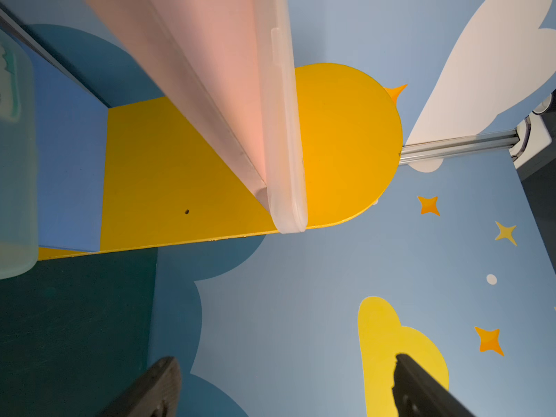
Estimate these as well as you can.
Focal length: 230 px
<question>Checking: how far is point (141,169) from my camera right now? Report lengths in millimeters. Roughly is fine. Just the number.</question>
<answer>332</answer>
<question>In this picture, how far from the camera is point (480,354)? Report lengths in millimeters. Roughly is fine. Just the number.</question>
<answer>454</answer>
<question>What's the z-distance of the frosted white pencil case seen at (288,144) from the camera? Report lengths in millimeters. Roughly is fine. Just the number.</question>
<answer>155</answer>
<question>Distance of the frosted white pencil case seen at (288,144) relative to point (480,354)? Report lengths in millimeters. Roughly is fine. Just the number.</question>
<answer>611</answer>
